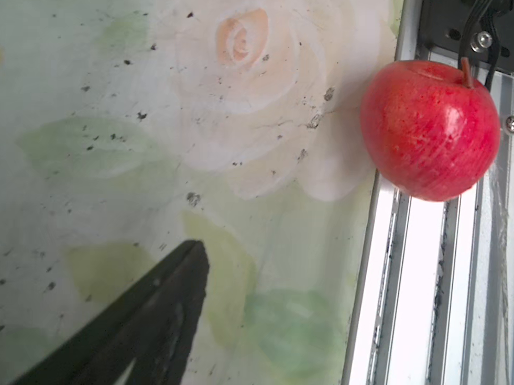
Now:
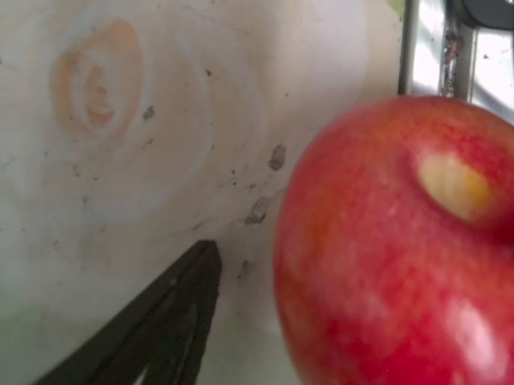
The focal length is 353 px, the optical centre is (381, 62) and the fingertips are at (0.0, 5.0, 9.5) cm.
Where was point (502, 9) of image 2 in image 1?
[445, 40]
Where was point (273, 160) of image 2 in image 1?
[326, 95]
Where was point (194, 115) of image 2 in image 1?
[289, 63]
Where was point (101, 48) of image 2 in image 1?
[248, 20]
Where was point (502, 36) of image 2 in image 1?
[445, 55]
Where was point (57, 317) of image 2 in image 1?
[187, 165]
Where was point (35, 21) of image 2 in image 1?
[217, 0]
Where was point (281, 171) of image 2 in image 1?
[330, 101]
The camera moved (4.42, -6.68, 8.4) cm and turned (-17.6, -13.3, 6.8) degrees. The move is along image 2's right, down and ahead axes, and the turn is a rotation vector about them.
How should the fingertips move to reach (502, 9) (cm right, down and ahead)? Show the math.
Same point in image 1: (445, 40)
Lens distortion: small
Corrected for the turn = (445, 40) rotated by (17.6, 13.3, -6.8) degrees = (534, -96)
Parallax in y = -96 - 9 = -105 px
Pixels from centre = -96 - 62 = -158 px
Depth = (focal length × move down - pixels from centre × move ahead) / parallax = (353 × (-6.68) - (-158) × 8.4) / (-105) = (-2358.04 - (-1327.2)) / (-105) = -1030.84 / (-105) = 9.8 cm
Right of the camera = (x - centre x) × depth / focal length = (502 - 381) × 9.8 / 353 = 3.4 cm
Down from the camera = (y - centre y) × depth / focal length = (9 - 62) × 9.8 / 353 = -1.5 cm
Offset = (right, down, depth) - fingertips = (3.4, -1.5, 9.8) - (0.0, 5.0, 9.5) = (3.4, -6.5, 0.3) cm
Between the fingers? no
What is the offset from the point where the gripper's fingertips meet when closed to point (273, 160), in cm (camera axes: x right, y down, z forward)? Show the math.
Same point in image 1: (326, 95)
Lens distortion: small
Corrected for the turn = (326, 95) rotated by (17.6, 13.3, -6.8) degrees = (406, -13)
Parallax in y = -13 - 160 = -173 px
Pixels from centre = -13 - 62 = -75 px
Depth = (focal length × move down - pixels from centre × move ahead) / parallax = (353 × (-6.68) - (-75) × 8.4) / (-173) = (-2358.04 - (-630)) / (-173) = -1728.04 / (-173) = 10.0 cm
Right of the camera ≈ -3.0 cm
Down from the camera ≈ 2.6 cm
Offset = (right, down, depth) - fingertips = (-3.0, 2.6, 10.0) - (0.0, 5.0, 9.5) = (-3.0, -2.4, 0.5) cm
Between the fingers? no
